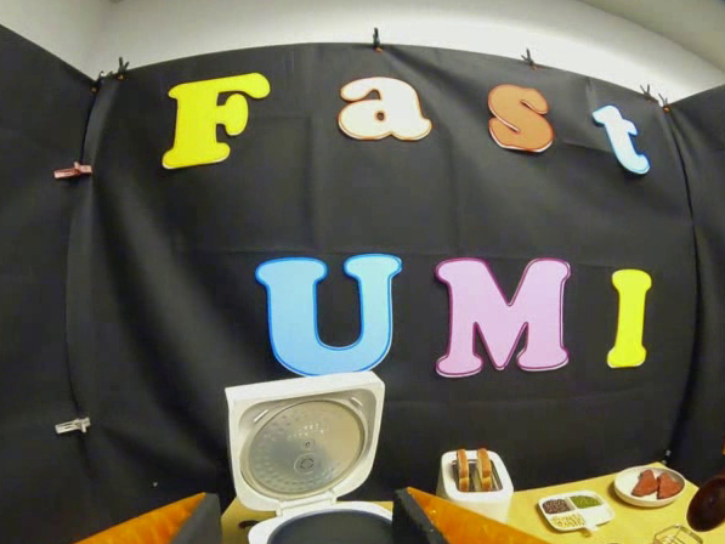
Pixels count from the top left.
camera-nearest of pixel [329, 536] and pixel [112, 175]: Pixel [329, 536].
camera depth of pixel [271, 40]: 959 millimeters.
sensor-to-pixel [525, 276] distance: 885 millimeters.
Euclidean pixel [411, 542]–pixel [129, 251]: 934 millimeters.
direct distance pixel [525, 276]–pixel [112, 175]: 1082 millimeters.
